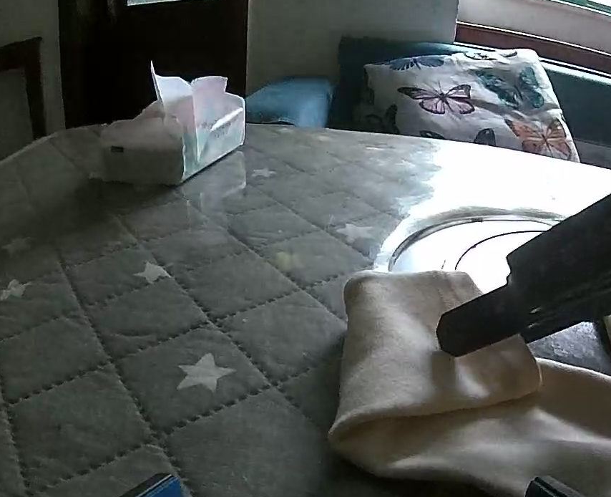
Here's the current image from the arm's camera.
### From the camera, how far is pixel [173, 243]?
~32.9 cm

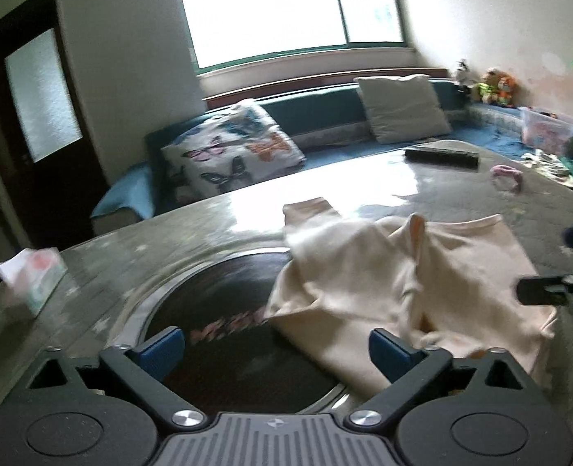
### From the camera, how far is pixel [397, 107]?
~178.8 cm

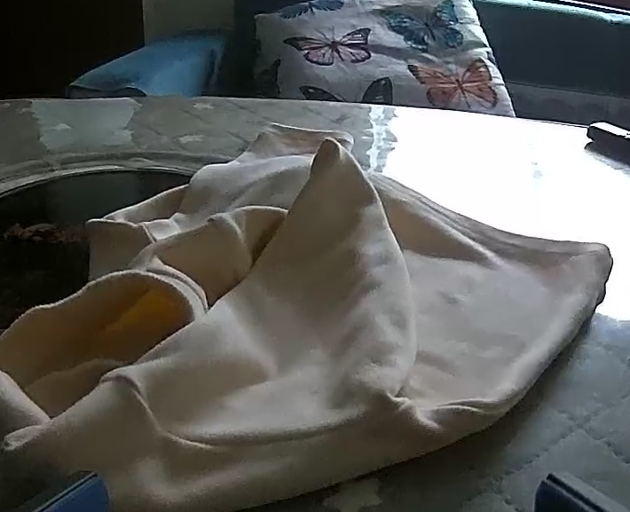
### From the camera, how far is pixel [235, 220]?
~30.1 cm

